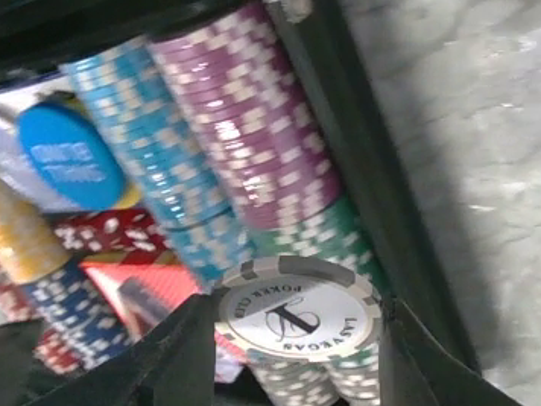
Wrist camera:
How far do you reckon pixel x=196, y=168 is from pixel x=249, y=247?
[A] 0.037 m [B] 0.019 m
[A] 0.037 m
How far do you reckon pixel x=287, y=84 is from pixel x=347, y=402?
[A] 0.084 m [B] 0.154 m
[B] 0.154 m
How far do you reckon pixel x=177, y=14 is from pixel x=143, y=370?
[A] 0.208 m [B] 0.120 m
[B] 0.120 m
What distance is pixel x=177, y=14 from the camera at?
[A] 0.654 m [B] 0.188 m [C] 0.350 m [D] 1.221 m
[B] 0.188 m
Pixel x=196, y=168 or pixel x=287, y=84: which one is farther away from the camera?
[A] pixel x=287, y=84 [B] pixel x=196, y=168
[B] pixel x=196, y=168
